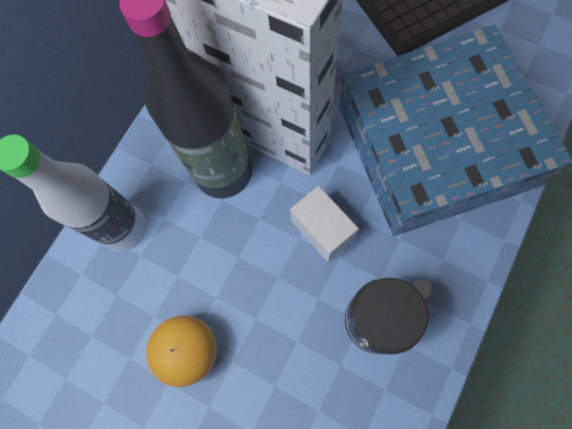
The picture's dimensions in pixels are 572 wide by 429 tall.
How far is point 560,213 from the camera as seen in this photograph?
1.386 m

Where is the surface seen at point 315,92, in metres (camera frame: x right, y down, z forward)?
(0.026, -0.109, 0.415)

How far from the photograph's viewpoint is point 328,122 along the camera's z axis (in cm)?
53.6

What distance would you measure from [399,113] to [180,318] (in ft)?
1.077

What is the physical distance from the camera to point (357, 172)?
1.919ft

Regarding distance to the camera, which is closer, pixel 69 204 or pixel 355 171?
pixel 69 204

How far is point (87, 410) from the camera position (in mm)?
520

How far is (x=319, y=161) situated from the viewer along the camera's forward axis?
0.592m

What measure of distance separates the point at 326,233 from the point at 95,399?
32.3 cm

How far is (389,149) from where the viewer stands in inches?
20.01

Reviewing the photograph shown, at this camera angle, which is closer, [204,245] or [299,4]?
[299,4]

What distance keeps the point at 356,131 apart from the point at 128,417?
1.385 feet

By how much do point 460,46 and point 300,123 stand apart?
22.6 cm

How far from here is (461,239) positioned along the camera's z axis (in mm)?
555

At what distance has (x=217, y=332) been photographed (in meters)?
0.537

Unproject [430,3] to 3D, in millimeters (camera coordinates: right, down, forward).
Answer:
(195, -285, 631)

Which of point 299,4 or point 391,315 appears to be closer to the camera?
point 299,4
